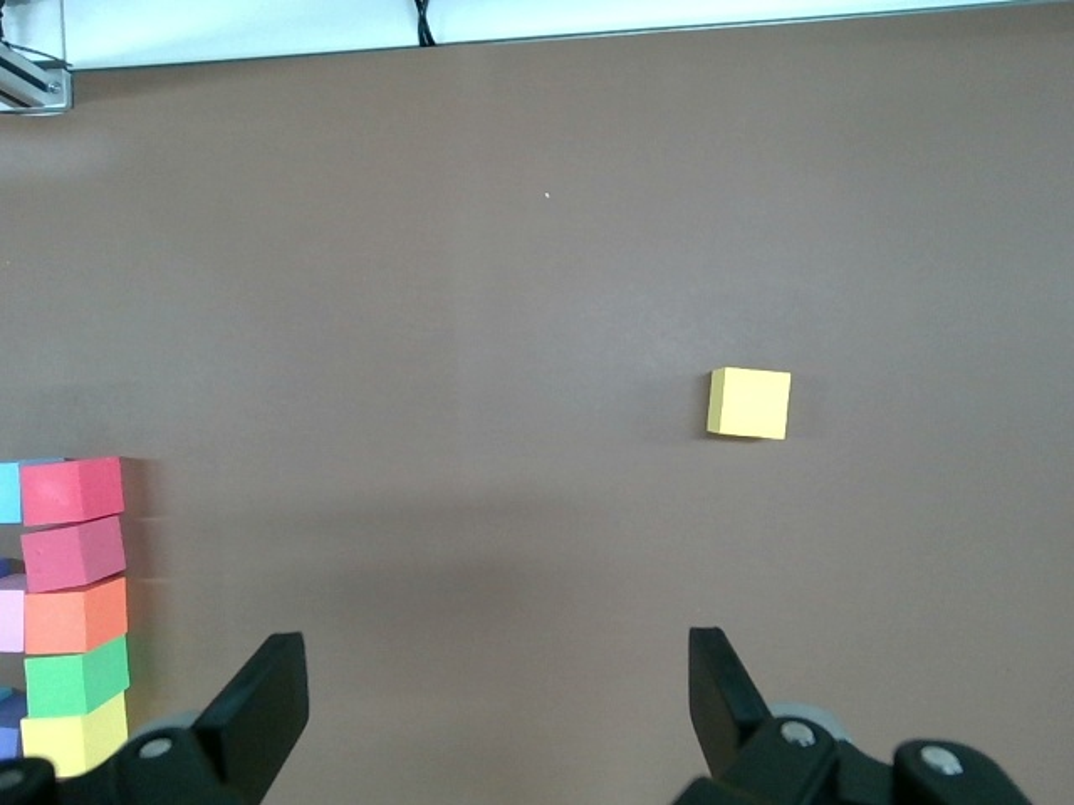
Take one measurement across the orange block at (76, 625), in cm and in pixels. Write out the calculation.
Real span: about 6.4 cm
Opposite edges: (70, 589), (82, 652)
Span in the image = sqrt((82 - 70)^2 + (652 - 589)^2) = 64 px
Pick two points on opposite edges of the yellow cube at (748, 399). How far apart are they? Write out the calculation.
Real span: about 6.2 cm
Opposite edges: (746, 437), (751, 370)
Span in the image = sqrt((751 - 746)^2 + (437 - 370)^2) = 67 px
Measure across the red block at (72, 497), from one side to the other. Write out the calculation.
Real span: about 5.9 cm
Opposite edges: (68, 462), (75, 522)
Span in the image = sqrt((75 - 68)^2 + (522 - 462)^2) = 60 px
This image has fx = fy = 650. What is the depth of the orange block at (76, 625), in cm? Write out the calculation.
Distance from the camera = focal length * real span / span in the image = 650 * 6.4 / 64 = 65.0 cm
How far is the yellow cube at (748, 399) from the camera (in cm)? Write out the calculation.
Distance from the camera = focal length * real span / span in the image = 650 * 6.2 / 67 = 60.1 cm
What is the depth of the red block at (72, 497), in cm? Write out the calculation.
Distance from the camera = focal length * real span / span in the image = 650 * 5.9 / 60 = 63.9 cm
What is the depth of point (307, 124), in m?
0.681
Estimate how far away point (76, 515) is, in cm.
63.2
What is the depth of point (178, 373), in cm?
69.0
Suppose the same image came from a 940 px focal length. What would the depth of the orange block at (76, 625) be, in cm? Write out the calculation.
Distance from the camera = focal length * real span / span in the image = 940 * 6.4 / 64 = 94.0 cm
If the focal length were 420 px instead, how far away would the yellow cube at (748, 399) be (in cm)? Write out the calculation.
Distance from the camera = focal length * real span / span in the image = 420 * 6.2 / 67 = 38.9 cm
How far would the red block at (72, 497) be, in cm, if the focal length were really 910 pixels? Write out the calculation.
Distance from the camera = focal length * real span / span in the image = 910 * 5.9 / 60 = 89.5 cm
